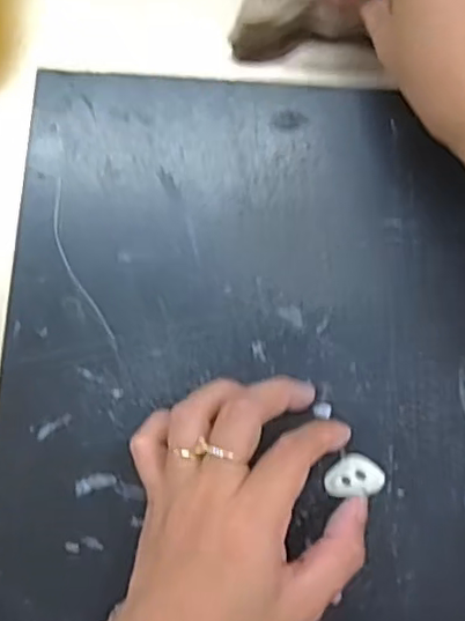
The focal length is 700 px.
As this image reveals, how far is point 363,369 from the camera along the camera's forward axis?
34.0cm

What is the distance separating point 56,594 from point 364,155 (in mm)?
261

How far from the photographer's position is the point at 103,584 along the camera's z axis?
332 mm

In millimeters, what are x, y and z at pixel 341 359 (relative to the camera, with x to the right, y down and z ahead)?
(51, 23, 340)

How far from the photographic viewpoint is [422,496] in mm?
336

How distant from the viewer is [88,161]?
34.5 centimetres

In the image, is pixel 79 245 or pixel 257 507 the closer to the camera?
pixel 257 507

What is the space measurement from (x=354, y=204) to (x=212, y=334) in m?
0.092

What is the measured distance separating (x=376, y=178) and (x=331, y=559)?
175 mm

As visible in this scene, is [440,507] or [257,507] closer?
[257,507]

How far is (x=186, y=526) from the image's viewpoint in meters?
0.285

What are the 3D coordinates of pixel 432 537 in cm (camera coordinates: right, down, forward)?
(9.1, 10.5, 33.5)

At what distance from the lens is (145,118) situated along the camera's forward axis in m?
0.346

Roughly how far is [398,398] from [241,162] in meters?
0.136

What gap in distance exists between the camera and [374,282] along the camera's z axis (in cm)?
34.3

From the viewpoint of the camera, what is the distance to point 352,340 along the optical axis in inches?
13.41

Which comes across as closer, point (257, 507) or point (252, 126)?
point (257, 507)

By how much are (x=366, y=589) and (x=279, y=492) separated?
0.085 m

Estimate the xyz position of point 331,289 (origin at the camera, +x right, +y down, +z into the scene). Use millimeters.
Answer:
(46, -10, 342)

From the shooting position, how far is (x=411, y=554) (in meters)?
0.335

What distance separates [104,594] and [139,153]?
0.714ft
